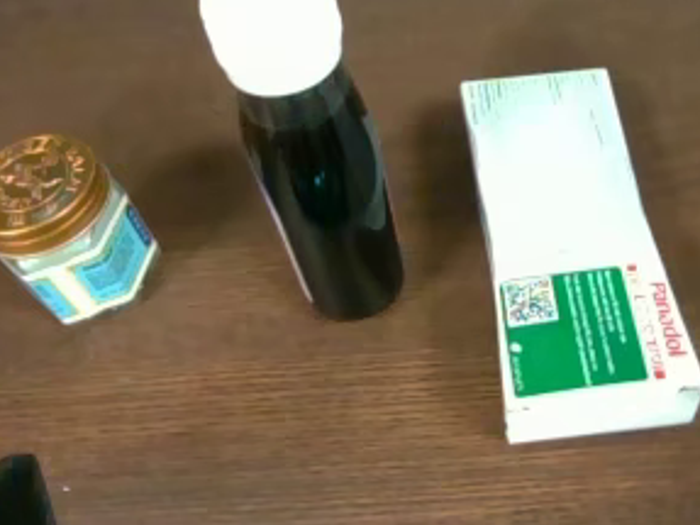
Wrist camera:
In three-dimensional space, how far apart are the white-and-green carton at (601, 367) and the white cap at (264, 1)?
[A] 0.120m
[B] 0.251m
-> [A] 0.120m
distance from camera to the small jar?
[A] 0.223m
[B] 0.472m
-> [A] 0.223m
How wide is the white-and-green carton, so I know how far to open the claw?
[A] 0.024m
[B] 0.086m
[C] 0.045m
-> [C] 0.045m
